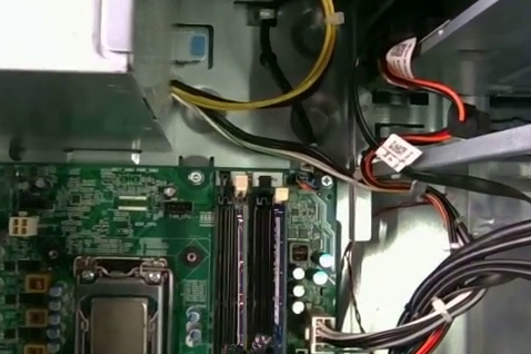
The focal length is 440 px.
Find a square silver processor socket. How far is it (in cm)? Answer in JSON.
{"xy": [120, 318], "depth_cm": 23.4}
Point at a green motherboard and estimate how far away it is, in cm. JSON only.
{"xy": [60, 282], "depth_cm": 23.8}
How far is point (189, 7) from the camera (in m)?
0.259
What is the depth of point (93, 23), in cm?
10.2
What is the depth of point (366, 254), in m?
0.261
